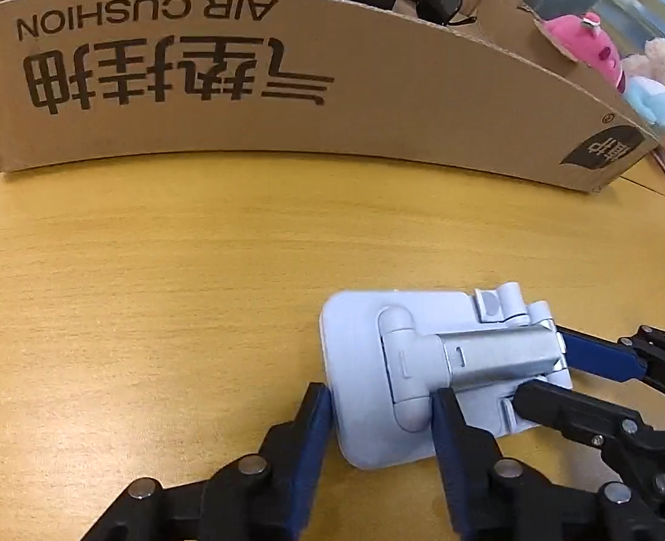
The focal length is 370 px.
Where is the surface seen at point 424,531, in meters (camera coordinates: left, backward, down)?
(-0.031, -0.109, 0.096)

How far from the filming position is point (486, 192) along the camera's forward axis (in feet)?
0.69

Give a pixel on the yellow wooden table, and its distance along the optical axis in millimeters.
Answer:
(105, 302), 120 millimeters

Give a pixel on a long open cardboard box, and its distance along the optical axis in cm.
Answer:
(257, 89), 13.4 cm

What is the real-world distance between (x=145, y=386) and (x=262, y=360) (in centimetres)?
4.3

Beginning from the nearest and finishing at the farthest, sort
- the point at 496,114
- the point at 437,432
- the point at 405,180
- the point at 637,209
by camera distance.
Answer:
the point at 437,432, the point at 496,114, the point at 405,180, the point at 637,209

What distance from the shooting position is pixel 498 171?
21.4cm

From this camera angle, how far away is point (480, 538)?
57 mm

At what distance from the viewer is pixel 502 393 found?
5.17 inches

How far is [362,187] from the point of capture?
18.1 cm

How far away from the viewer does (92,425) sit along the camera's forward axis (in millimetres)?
99

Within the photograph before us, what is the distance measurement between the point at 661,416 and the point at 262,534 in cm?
27.5

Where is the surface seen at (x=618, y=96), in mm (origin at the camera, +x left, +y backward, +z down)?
(-251, -235, -167)

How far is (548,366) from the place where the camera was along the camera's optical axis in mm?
132

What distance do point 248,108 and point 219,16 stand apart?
4.7 cm

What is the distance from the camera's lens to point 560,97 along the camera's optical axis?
0.502ft

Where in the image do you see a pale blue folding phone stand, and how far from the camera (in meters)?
(360,338), 0.124 meters

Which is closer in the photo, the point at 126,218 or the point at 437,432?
the point at 437,432

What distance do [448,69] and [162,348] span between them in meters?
0.16
